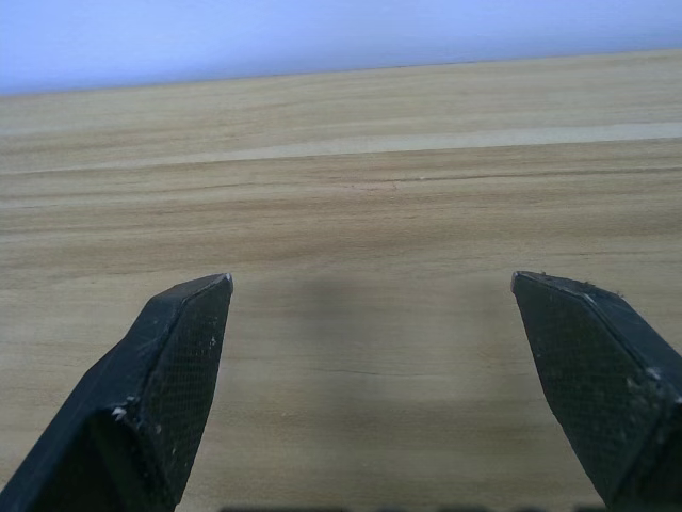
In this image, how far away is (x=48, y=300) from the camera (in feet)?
0.485

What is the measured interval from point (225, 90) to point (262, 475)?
17.4cm

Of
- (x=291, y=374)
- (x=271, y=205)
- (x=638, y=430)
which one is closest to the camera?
(x=638, y=430)

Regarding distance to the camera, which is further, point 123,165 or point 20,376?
point 123,165

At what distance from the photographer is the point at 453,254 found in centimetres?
13.7

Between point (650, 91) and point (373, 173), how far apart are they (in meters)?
0.117

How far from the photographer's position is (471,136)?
166 mm

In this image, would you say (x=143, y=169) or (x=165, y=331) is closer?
(x=165, y=331)

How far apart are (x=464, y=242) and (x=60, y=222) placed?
0.159m

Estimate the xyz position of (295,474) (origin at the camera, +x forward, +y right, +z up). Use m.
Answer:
(0.106, -0.012, -0.056)

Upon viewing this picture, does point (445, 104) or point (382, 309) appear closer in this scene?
point (382, 309)

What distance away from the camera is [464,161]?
0.521 feet

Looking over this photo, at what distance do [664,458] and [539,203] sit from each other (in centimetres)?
9.8

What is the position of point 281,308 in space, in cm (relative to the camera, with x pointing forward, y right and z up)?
(13.3, -1.9, -1.7)

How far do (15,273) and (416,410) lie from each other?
0.155m

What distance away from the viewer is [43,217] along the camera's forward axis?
0.173 meters

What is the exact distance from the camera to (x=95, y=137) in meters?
0.198

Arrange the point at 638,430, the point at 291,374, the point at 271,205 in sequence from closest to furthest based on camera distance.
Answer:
the point at 638,430, the point at 291,374, the point at 271,205

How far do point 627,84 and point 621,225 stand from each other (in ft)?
0.246

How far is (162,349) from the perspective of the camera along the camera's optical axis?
0.209ft

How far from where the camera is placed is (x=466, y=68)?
192mm

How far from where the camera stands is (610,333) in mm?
68

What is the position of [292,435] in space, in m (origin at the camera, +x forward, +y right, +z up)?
(0.111, -0.013, -0.048)
